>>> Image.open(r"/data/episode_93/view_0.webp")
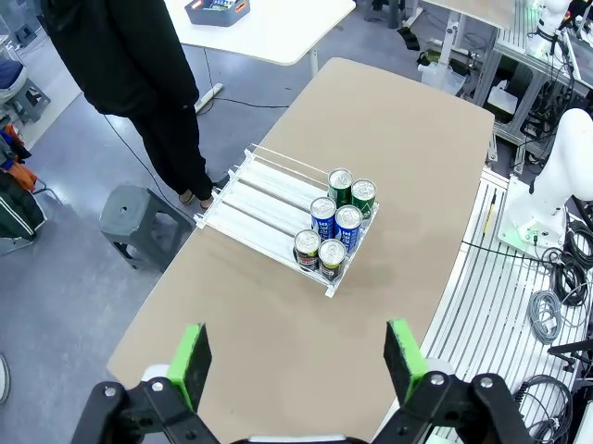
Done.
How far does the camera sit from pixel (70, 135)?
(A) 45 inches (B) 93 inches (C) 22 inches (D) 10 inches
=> B
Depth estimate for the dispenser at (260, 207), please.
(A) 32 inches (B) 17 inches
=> A
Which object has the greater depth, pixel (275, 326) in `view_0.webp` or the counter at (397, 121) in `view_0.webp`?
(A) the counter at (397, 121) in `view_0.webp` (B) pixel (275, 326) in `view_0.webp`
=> A
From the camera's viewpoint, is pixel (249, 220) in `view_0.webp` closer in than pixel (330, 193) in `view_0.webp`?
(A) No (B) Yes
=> A
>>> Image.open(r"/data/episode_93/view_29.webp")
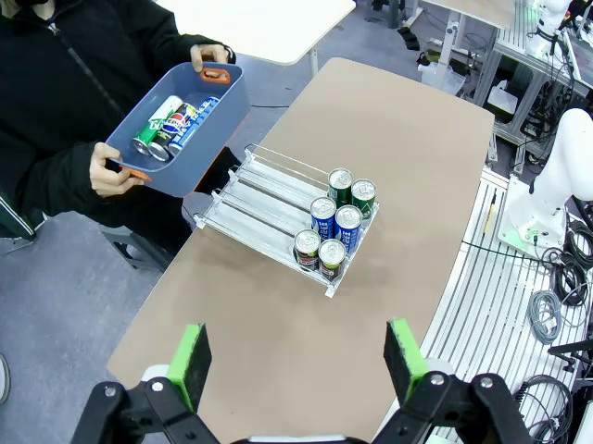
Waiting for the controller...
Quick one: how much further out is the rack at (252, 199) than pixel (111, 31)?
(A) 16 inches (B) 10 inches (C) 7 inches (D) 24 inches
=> B
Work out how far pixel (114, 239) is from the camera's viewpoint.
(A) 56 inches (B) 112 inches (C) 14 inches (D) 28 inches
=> A
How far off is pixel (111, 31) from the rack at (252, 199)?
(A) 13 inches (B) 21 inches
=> B
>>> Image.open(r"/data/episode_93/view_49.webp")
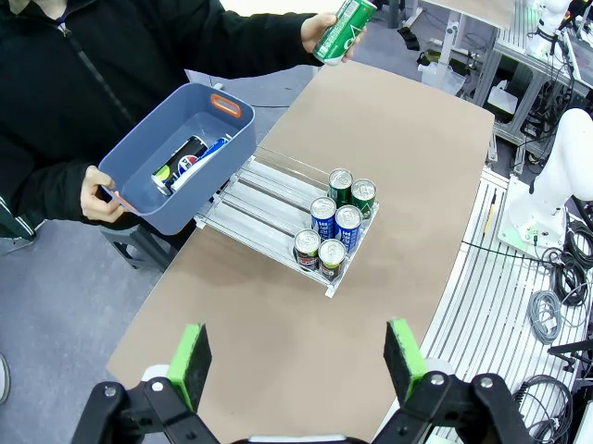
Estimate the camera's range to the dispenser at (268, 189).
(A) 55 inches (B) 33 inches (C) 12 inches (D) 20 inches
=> B
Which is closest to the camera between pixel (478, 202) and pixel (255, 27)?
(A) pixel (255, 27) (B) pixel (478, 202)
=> A
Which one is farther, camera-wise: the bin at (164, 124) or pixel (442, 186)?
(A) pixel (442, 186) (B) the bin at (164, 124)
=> A
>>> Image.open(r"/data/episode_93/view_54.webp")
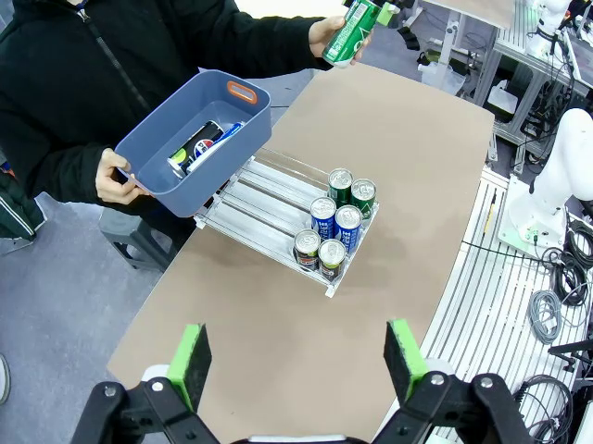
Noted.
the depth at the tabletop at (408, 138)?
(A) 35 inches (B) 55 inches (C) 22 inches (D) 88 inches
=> A
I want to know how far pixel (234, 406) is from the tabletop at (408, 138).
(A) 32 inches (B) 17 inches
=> A
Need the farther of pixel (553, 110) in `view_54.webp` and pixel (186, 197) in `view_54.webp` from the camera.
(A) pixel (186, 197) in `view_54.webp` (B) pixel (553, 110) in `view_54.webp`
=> B
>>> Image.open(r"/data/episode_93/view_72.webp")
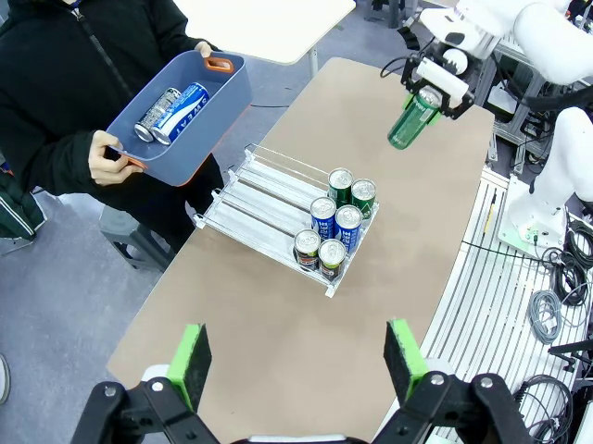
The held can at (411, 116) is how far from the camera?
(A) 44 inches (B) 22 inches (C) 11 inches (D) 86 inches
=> B
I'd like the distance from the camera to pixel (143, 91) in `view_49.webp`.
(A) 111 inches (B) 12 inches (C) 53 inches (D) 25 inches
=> D
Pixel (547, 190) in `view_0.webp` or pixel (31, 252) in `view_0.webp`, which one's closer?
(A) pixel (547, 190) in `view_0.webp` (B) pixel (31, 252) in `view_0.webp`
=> A
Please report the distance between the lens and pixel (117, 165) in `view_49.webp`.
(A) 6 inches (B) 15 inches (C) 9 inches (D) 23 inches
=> D
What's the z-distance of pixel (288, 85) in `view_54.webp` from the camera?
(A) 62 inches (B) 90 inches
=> B
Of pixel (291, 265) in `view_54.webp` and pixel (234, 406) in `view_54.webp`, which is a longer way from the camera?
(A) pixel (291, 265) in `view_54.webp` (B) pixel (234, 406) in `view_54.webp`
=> A
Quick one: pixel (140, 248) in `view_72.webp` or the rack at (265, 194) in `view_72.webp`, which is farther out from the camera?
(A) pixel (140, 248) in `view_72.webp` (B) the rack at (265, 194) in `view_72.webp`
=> A
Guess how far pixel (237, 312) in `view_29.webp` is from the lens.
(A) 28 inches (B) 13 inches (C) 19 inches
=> A
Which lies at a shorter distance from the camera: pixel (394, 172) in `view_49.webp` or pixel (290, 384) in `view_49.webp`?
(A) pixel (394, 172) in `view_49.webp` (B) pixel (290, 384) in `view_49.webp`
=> B
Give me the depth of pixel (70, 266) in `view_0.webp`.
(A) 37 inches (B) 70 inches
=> B
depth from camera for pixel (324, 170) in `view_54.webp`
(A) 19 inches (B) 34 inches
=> B
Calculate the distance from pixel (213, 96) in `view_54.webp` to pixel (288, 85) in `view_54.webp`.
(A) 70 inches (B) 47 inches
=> A
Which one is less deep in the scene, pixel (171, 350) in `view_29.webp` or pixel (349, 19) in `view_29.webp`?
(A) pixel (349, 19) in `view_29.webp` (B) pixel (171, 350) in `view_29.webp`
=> B
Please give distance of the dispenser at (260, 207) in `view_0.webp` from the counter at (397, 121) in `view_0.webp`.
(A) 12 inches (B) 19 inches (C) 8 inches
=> B
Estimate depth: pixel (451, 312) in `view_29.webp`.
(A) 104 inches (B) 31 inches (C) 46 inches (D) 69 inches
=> B
